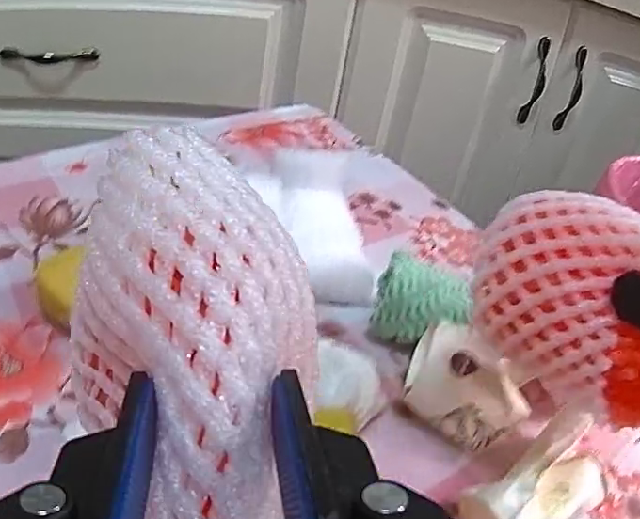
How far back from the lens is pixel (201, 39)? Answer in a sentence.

The camera sees pixel (201, 39) at a depth of 25.4 inches.

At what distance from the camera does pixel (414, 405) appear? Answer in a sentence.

The depth of pixel (414, 405) is 11.3 inches.

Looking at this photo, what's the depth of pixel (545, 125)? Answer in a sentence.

From the lens, pixel (545, 125) is about 30.9 inches away.

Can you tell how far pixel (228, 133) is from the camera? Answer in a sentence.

The depth of pixel (228, 133) is 19.9 inches.

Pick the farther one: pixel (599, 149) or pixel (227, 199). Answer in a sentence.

Measured from the camera, the farther of pixel (599, 149) and pixel (227, 199) is pixel (599, 149).

